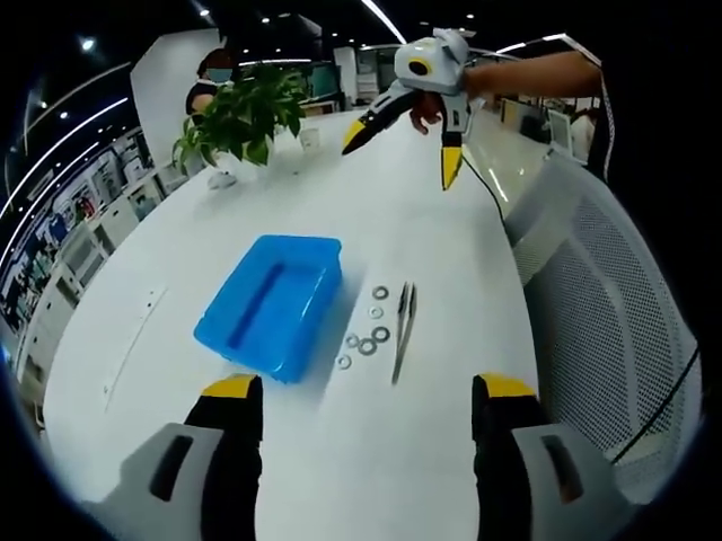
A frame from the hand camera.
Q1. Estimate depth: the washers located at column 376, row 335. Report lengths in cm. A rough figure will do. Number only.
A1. 24

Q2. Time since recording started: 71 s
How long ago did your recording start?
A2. 71 seconds ago.

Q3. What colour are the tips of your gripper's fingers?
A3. Yellow.

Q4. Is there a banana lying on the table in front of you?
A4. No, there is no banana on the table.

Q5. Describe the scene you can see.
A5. I see a white table with an open tray, a pair of tweezers and several small metal rings on it. A leafy plant stands toward the far end with a person wearing a face mask behind it, and an arm reaches in from the right holding another gripper. Around the table is a large indoor workspace with ceiling lights.

